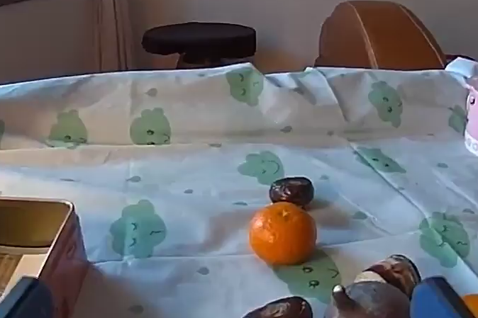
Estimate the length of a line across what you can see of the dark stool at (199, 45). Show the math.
Physical size ≈ 59.0 cm
Edge pixels: (141, 45), (257, 45)
Size in the image = 257 − 141 = 116 px
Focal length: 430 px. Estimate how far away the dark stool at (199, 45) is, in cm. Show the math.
Depth = focal length × physical size / size in the image = 430 × 59.0 / 116 = 218.7 cm
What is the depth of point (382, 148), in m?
0.473
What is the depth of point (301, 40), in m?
2.521
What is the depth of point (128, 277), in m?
0.272
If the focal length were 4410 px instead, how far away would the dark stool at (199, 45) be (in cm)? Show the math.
Depth = focal length × physical size / size in the image = 4410 × 59.0 / 116 = 2243.0 cm
